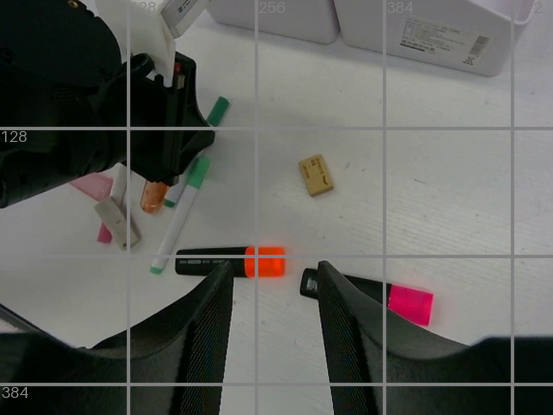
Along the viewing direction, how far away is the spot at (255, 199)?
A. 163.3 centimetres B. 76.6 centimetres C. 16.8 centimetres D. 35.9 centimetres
D. 35.9 centimetres
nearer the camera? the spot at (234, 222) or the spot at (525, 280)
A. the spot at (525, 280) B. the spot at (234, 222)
A. the spot at (525, 280)
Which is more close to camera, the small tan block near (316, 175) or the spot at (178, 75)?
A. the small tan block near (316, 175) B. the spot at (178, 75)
B. the spot at (178, 75)
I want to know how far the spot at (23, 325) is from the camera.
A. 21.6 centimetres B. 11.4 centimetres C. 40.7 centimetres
C. 40.7 centimetres
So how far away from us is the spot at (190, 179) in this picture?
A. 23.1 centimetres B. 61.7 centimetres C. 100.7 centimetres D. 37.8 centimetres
D. 37.8 centimetres
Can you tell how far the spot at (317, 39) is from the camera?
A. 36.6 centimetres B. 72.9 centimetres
A. 36.6 centimetres
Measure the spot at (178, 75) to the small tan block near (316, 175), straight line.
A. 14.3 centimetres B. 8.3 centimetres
A. 14.3 centimetres
